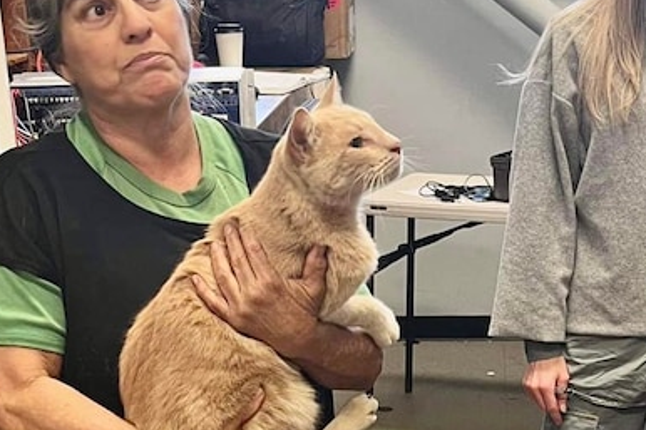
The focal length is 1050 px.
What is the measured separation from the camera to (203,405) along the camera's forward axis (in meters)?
0.93

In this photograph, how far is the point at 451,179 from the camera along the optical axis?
2.89 m

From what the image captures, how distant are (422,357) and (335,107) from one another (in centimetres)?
242

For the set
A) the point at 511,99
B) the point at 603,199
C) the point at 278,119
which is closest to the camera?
the point at 278,119

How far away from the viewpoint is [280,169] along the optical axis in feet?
3.06

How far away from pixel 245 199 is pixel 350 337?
161 mm

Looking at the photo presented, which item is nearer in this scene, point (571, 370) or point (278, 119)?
point (278, 119)

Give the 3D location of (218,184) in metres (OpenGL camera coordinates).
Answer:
(-0.09, 0.03, -0.95)

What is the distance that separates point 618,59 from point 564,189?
0.73 feet

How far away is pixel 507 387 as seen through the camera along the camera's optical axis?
341 centimetres

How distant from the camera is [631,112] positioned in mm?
1633

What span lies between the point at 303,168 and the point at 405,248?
61.7 inches

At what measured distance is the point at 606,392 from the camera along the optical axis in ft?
5.60

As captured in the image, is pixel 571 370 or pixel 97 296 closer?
pixel 97 296

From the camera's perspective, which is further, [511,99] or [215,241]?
[511,99]

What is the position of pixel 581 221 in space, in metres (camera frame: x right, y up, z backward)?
(0.43, -0.01, -1.71)

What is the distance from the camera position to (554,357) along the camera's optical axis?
68.1 inches

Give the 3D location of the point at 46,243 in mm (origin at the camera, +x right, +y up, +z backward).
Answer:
(-235, -25, -918)

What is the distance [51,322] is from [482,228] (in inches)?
105

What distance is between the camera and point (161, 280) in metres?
0.92

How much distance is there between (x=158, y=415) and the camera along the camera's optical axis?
0.93 meters

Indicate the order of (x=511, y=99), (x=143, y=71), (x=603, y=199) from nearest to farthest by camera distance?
(x=143, y=71) → (x=603, y=199) → (x=511, y=99)

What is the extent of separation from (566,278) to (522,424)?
1611mm
